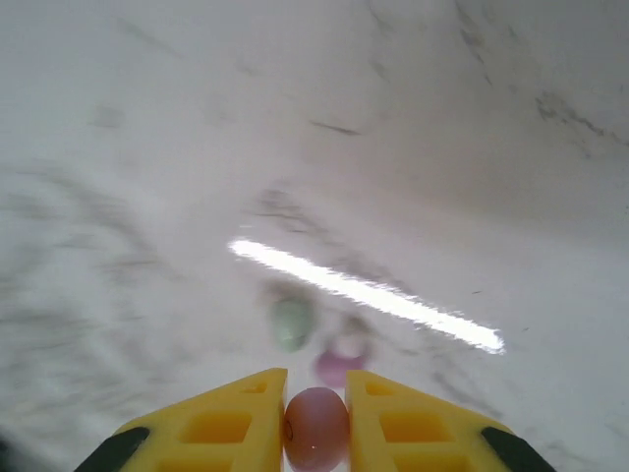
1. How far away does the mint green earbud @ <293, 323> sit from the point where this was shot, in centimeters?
15.3 cm
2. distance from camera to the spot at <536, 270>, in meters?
0.126 m
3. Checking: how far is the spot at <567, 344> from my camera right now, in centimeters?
13.0 cm
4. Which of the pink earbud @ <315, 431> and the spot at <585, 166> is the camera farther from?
the spot at <585, 166>
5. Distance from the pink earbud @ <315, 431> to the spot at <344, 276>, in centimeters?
7.7 cm
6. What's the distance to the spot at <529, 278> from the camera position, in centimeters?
12.7 cm
